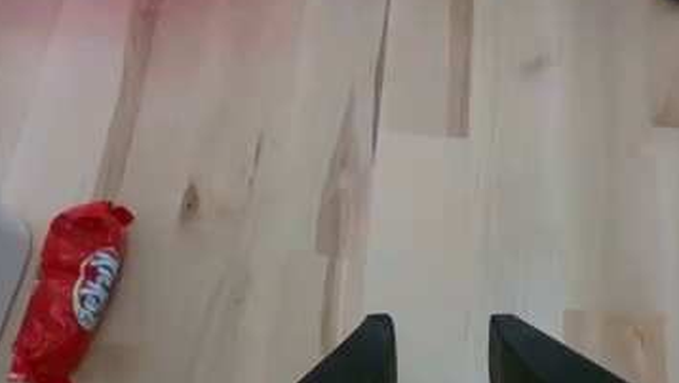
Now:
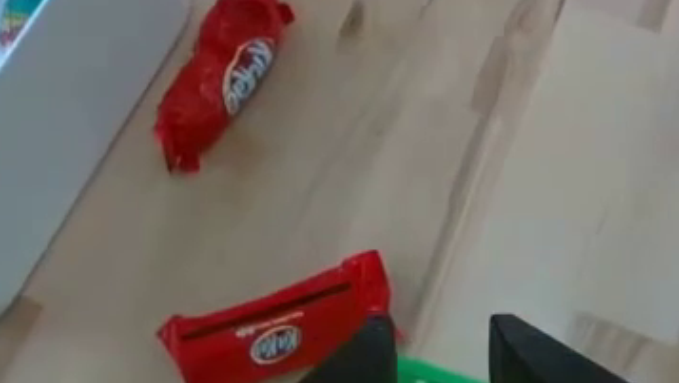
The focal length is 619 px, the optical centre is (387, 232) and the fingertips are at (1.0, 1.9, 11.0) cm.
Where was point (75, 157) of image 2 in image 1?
out of view
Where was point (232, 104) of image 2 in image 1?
[87, 319]
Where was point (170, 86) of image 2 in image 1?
[22, 322]
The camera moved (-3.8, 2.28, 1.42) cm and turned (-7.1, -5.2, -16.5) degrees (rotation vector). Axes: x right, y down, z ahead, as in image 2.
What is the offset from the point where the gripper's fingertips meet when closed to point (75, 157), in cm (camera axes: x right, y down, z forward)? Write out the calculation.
Match in image 1: out of view, so can't triangulate
Estimated depth ≈ 24.0 cm
Right of the camera = (x - centre x) * depth / focal length = (75 - 387) * 24.0 / 619 = -12.1 cm
Down from the camera = (y - centre y) * depth / focal length = (157 - 232) * 24.0 / 619 = -2.9 cm
From the fingertips = (right, down, depth) - fingertips = (-12.1, -2.9, 24.0) - (1.0, 1.9, 11.0) = (-13.1, -4.8, 13.0) cm
Is that point where the fingertips would close? no
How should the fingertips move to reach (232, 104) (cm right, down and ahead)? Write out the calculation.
Match in image 1: (87, 319)
Lens distortion: small
Corrected for the turn = (87, 319) rotated by (7.1, 5.2, 16.5) degrees = (152, 164)
Parallax in x = 152 - 232 = -80 px
Pixels from centre = 152 - 387 = -235 px
Depth = (focal length * move right - pixels from centre * move ahead) / parallax = (619 * (-3.8) - (-235) * 1.42) / (-80) = (-2352.2 - (-333.7)) / (-80) = -2018.5 / (-80) = 25.2 cm
Right of the camera = (x - centre x) * depth / focal length = (232 - 387) * 25.2 / 619 = -6.3 cm
Down from the camera = (y - centre y) * depth / focal length = (104 - 232) * 25.2 / 619 = -5.2 cm
From the fingertips = (right, down, depth) - fingertips = (-6.3, -5.2, 25.2) - (1.0, 1.9, 11.0) = (-7.3, -7.1, 14.2) cm
Is that point where the fingertips would close? no
